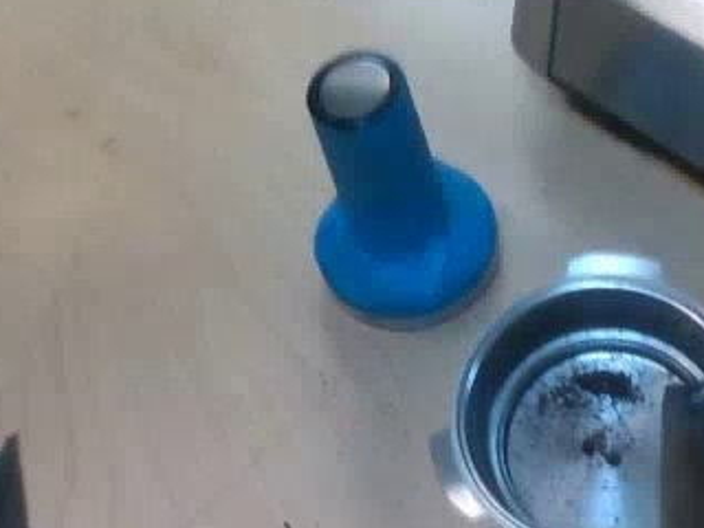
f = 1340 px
### Depth to the holder @ (597, 416), please.
a. 287 mm
b. 193 mm
a

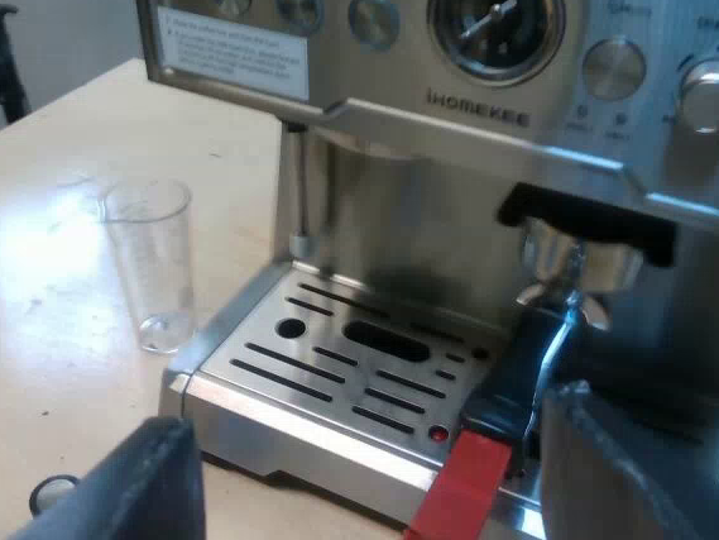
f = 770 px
### Depth to the drip tray @ (350, 368), please.
a. 199 mm
b. 297 mm
c. 444 mm
c

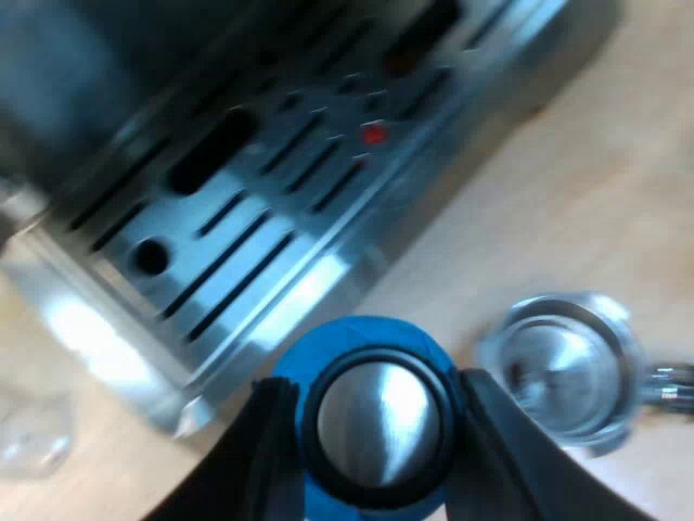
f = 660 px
### Depth to the metal holder @ (564, 369), please.
a. 269 mm
b. 484 mm
a

